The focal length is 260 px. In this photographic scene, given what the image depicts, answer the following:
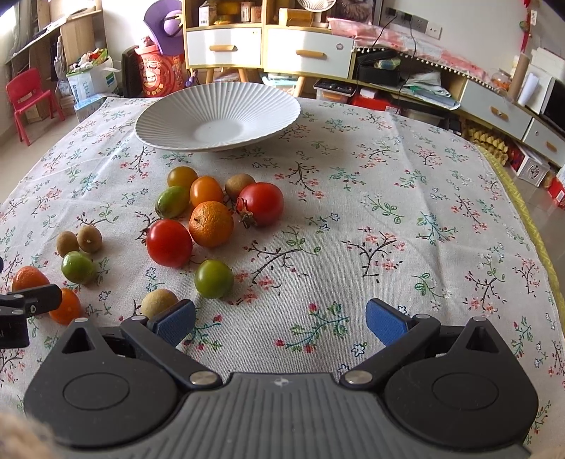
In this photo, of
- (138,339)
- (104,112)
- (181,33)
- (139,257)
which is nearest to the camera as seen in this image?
(138,339)

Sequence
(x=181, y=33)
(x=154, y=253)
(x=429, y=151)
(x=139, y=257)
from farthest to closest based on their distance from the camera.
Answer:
(x=181, y=33), (x=429, y=151), (x=139, y=257), (x=154, y=253)

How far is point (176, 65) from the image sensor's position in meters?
1.100

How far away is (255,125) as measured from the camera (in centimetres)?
31.6

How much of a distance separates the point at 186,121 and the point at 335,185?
222 mm

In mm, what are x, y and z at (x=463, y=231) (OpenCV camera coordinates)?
(192, -9, 227)

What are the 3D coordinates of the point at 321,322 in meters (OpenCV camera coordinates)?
(0.028, 0.056, 0.170)

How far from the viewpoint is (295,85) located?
1.065 m

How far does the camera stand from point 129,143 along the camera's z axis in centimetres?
30.2

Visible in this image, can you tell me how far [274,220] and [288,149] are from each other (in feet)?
0.432

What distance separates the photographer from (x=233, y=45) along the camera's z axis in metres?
0.910

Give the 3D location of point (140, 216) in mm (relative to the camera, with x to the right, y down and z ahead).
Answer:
(-135, -23, 228)

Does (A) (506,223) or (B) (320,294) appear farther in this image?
(A) (506,223)

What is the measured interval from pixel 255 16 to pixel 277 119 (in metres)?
1.064

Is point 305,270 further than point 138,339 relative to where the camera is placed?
Yes

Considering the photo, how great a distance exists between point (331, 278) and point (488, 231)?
8.14 inches

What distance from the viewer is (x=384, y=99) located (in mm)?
1011

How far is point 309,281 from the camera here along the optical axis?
19.0 cm

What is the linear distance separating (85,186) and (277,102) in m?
0.277

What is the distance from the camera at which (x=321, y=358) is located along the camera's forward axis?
0.502 ft

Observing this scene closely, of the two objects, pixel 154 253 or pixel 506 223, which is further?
pixel 506 223

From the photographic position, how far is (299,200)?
24.5 centimetres

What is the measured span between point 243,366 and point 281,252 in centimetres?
9.2
